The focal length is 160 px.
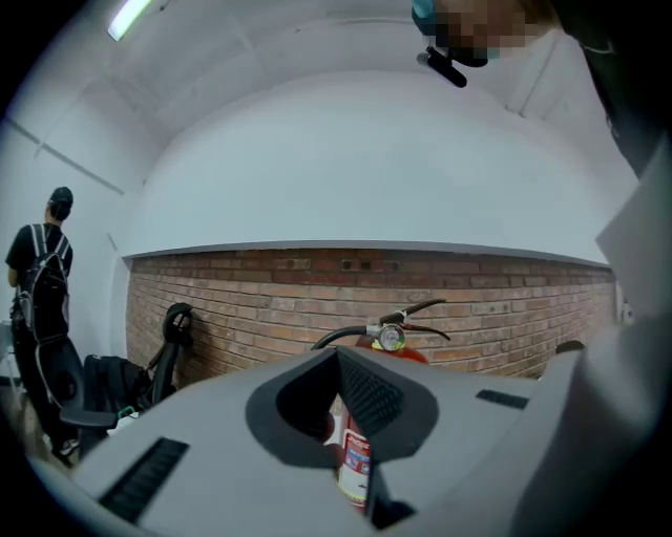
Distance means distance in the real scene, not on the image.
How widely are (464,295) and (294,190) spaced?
0.808 meters

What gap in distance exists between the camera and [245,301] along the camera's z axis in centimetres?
67.4

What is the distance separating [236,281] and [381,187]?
0.761 meters

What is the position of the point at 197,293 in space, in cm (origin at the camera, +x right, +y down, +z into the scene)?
(-78.0, 13.4, 73.0)

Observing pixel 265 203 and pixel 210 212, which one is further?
pixel 210 212

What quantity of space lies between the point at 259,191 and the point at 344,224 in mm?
413

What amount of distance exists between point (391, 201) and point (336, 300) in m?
0.418

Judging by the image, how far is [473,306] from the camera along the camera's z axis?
0.527 meters

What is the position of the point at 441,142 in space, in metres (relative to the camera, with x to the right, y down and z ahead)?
(0.474, -0.573, 0.515)

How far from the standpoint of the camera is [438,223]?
0.469 metres

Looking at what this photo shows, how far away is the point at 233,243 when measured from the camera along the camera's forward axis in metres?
0.587

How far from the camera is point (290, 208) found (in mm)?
560

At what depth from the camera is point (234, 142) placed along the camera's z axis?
74.7 centimetres

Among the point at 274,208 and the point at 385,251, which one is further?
the point at 385,251

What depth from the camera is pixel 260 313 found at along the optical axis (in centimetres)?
65.1

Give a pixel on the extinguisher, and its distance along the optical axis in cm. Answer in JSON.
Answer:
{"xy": [391, 341], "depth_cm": 19.7}

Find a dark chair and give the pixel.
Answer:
[105, 384]

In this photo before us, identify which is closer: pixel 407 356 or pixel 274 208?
pixel 407 356

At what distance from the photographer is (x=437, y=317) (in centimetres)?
54.6

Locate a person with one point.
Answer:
[42,261]
